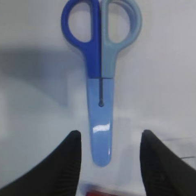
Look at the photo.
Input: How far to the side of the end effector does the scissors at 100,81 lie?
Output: left 0.7 cm
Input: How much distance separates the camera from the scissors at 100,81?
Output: 14.0 cm
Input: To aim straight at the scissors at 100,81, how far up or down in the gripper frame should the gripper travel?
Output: up 2.9 cm
